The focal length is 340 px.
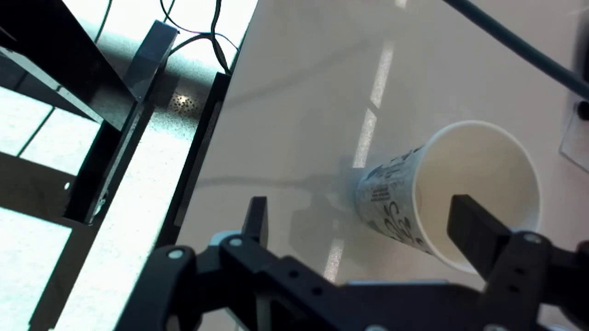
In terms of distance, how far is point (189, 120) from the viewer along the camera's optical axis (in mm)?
1090

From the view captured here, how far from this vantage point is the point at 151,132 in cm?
105.4

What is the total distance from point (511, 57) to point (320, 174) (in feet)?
0.803

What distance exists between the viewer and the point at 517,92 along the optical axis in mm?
350

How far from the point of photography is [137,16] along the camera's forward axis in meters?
1.023

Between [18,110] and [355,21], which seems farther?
[18,110]

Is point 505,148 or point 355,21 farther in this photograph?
point 355,21

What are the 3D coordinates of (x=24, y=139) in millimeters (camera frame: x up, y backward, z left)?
(81, -976, 786)

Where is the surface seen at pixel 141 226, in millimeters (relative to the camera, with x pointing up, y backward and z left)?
(-176, -1017, 466)

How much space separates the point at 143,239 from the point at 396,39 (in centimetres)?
94.8

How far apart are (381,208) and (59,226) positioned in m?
1.060

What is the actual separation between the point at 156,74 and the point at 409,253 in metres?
0.942

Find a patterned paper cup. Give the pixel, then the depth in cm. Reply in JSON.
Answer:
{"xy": [390, 198], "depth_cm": 20.9}

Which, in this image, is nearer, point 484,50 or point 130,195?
point 484,50

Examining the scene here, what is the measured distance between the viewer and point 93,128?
1016mm

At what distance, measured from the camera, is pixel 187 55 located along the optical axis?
43.81 inches

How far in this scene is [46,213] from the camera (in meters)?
0.971

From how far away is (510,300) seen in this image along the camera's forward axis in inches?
3.11
